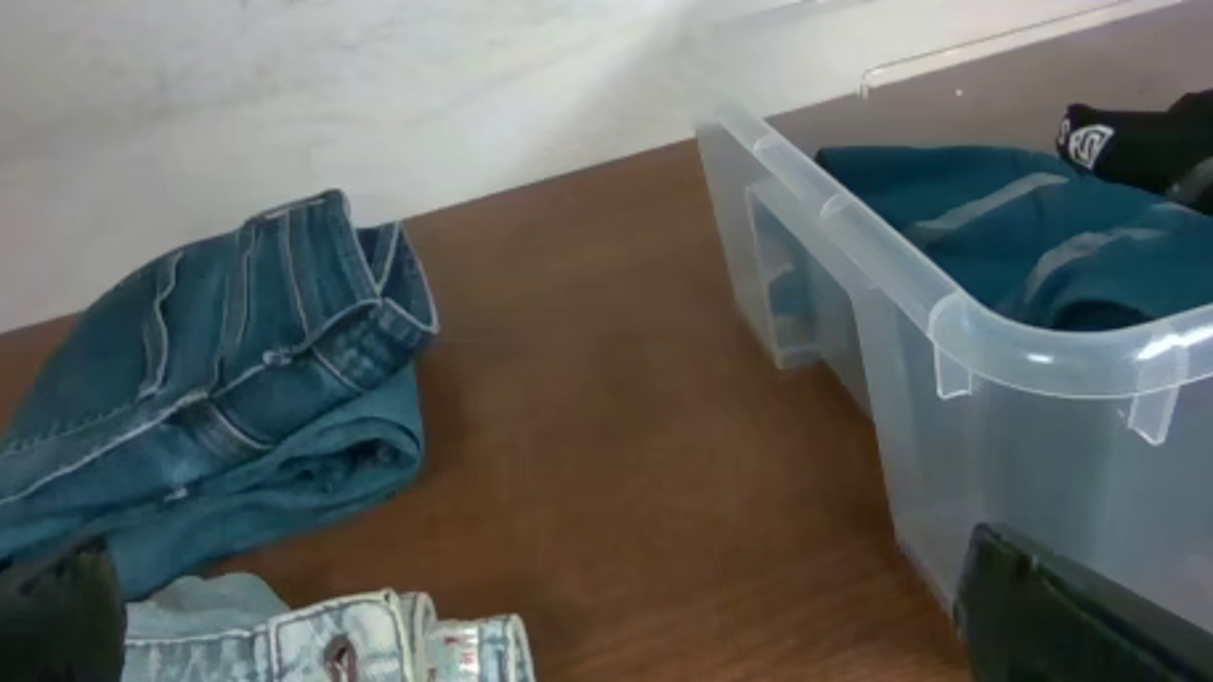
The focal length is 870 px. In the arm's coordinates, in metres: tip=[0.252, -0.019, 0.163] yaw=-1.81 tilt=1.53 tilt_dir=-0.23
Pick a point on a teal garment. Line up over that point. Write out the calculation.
Teal garment: pixel (1084, 256)
Going straight down, the gripper lands: below the picture
Gap right in the picture ≈ 0.155 m
Gap up in the picture ≈ 0.174 m
Picture right, in the arm's axes = (cos(yaw), sin(yaw)) = (cos(-1.81), sin(-1.81)) = (-0.237, -0.972)
Picture up, in the arm's axes = (-sin(yaw), cos(yaw)) = (0.972, -0.237)
Move = gap right * picture right + gap up * picture up = 0.155 * (-0.237, -0.972) + 0.174 * (0.972, -0.237) = (0.132, -0.192) m
Target = tip + move = (0.252, -0.019) + (0.132, -0.192) = (0.384, -0.211) m
Length of the move = sqrt(0.132^2 + (-0.192)^2) = 0.233 m
Lined up already (within 0.02 m)? 0.233 >= 0.02, so no
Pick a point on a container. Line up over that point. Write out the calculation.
Container: pixel (1166, 441)
Going straight down, the gripper lands: below the picture
Gap right in the picture ≈ 0.120 m
Gap up in the picture ≈ 0.076 m
Picture right, in the arm's axes = (cos(yaw), sin(yaw)) = (cos(-1.81), sin(-1.81)) = (-0.237, -0.972)
Picture up, in the arm's axes = (-sin(yaw), cos(yaw)) = (0.972, -0.237)
Move = gap right * picture right + gap up * picture up = 0.120 * (-0.237, -0.972) + 0.076 * (0.972, -0.237) = (0.045, -0.135) m
Target = tip + move = (0.252, -0.019) + (0.045, -0.135) = (0.297, -0.154) m
Length of the move = sqrt(0.045^2 + (-0.135)^2) = 0.142 m
Lined up already (within 0.02 m)? 0.142 >= 0.02, so no
